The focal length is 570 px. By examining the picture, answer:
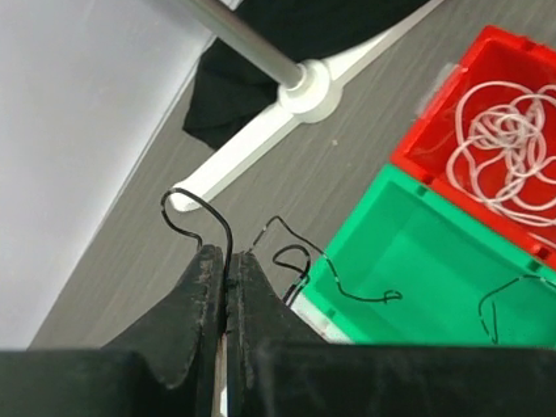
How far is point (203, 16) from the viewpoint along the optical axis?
41.7cm

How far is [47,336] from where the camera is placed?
2.316 feet

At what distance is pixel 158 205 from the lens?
2.129 feet

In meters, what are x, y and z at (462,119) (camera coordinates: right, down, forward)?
(0.139, -0.068, 0.441)

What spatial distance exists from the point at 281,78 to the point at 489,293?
0.816 feet

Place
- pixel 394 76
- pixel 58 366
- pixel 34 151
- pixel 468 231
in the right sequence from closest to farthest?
pixel 58 366, pixel 468 231, pixel 394 76, pixel 34 151

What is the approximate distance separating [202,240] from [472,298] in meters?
0.278

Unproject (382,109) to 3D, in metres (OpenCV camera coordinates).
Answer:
(0.094, -0.091, 0.526)

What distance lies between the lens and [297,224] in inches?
21.66

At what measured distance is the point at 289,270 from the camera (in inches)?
21.49

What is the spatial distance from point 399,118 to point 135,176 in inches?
12.84

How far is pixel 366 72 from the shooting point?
0.541 meters

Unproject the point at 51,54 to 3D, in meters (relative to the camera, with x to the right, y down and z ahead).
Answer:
(-0.226, -0.154, 0.545)

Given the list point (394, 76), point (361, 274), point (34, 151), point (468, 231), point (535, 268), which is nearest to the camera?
point (535, 268)

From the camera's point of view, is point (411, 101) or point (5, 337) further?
point (5, 337)

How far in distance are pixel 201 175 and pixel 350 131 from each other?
0.164m

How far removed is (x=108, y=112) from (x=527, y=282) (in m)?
0.453

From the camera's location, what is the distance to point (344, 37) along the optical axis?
0.523 m

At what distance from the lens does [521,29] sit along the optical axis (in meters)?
0.476

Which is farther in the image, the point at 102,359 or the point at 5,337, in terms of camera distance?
the point at 5,337

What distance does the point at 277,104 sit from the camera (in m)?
0.561

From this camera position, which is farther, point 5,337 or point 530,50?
point 5,337

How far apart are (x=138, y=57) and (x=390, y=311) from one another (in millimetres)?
379
